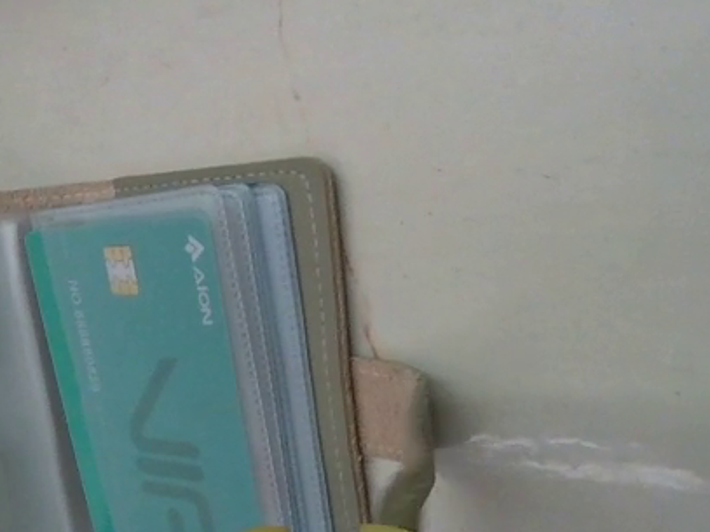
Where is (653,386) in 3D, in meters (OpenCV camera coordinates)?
(0.050, 0.020, 0.116)

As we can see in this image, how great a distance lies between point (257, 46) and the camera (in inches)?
5.46

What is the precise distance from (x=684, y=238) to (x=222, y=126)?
0.091 meters

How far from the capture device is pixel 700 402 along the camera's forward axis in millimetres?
113

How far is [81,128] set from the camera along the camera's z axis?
165mm

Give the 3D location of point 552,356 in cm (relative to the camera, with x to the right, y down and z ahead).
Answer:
(3.5, 1.6, 12.3)

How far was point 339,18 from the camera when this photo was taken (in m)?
0.130

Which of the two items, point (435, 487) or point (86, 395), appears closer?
point (435, 487)

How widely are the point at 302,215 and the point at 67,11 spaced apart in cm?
7.8

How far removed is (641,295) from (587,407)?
0.072ft

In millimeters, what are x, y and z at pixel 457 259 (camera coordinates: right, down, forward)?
(19, -1, 128)

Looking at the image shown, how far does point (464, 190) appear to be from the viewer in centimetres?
12.5

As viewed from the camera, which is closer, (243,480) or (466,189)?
(466,189)

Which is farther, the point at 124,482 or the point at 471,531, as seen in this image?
the point at 124,482

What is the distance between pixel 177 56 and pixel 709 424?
4.89 inches

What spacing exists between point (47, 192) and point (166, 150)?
0.139 feet

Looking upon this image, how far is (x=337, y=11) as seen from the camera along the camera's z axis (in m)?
0.130

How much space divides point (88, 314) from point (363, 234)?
69 mm

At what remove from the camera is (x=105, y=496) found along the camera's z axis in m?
0.168

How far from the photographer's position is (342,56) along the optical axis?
13.1 cm

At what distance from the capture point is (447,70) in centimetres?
12.3
